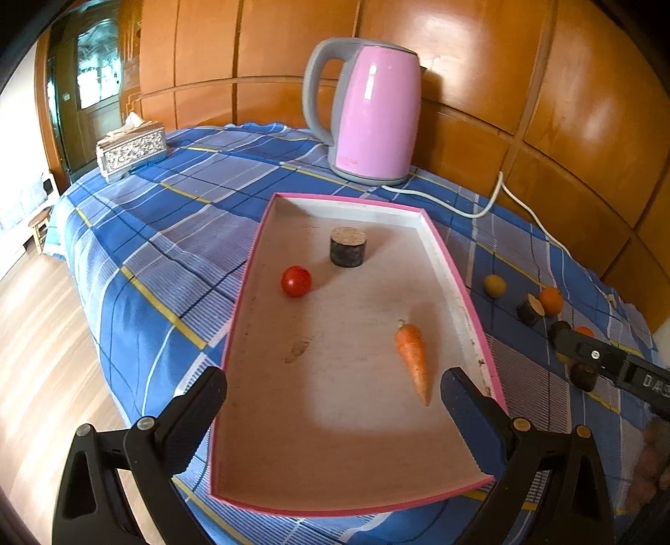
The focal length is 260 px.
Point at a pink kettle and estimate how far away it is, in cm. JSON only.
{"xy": [371, 141], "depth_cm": 33.0}
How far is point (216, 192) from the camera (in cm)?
33.6
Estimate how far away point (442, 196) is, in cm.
39.9
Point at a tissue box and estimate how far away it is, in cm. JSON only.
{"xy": [145, 142], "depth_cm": 37.5}
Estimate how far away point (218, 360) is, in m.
0.169
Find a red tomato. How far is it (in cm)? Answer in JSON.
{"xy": [296, 278], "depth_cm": 20.2}
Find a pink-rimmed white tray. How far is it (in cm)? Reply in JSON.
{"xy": [324, 426], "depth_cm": 14.7}
